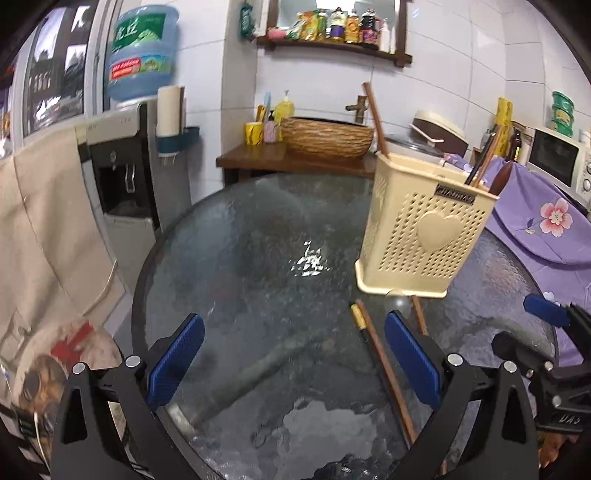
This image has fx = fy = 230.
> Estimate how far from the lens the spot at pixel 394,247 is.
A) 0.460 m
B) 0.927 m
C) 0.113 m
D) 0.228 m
D)
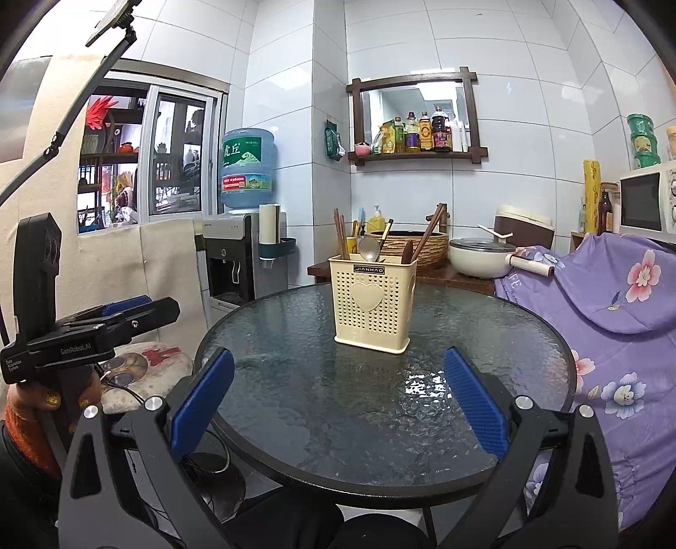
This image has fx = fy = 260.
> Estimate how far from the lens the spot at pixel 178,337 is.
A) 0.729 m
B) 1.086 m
B)
